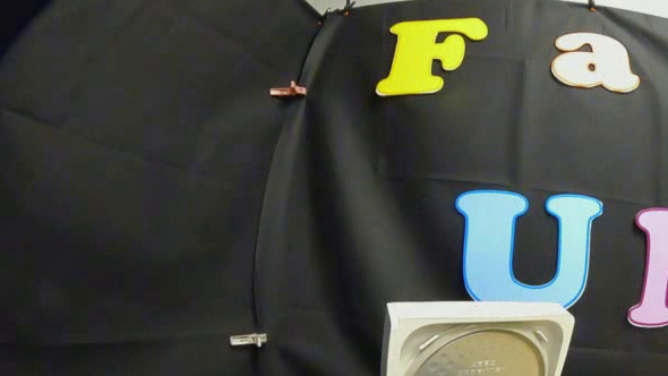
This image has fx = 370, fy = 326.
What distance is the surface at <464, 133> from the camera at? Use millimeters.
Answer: 825 millimeters
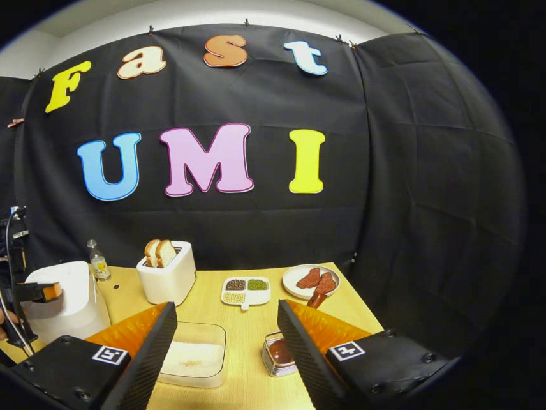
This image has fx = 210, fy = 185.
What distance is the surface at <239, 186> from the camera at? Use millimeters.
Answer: 805 millimeters
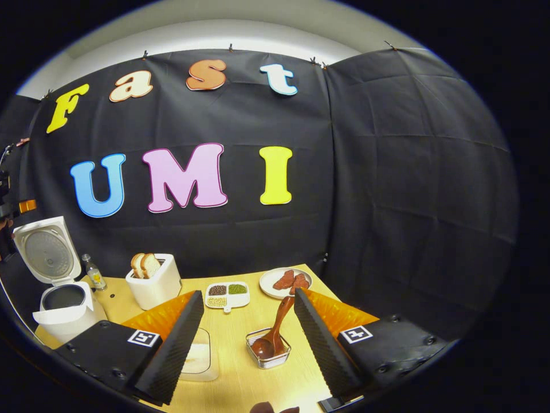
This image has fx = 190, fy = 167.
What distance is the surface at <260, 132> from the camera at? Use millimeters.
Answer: 793 millimeters
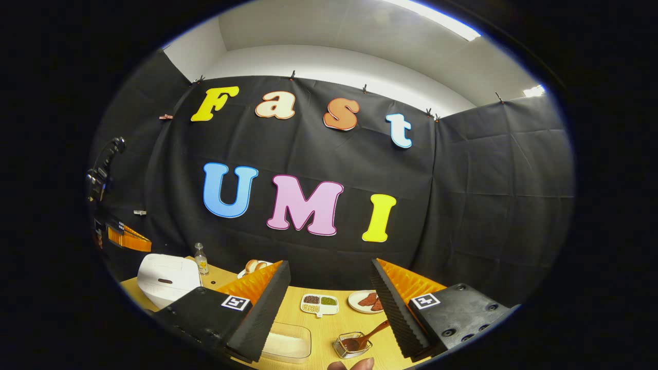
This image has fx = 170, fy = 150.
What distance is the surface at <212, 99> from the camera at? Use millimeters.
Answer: 685 millimeters
